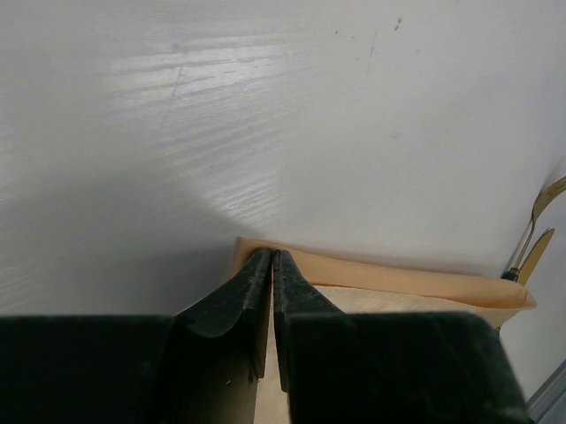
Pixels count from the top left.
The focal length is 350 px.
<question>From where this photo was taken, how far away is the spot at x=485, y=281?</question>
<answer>257 mm</answer>
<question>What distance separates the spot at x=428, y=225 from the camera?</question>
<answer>218 mm</answer>
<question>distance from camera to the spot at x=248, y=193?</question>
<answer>138 mm</answer>
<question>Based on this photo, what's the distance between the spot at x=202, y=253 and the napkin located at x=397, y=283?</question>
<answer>130 mm</answer>
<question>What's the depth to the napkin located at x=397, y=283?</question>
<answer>212 mm</answer>
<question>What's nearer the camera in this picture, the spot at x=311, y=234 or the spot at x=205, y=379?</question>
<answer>the spot at x=205, y=379</answer>
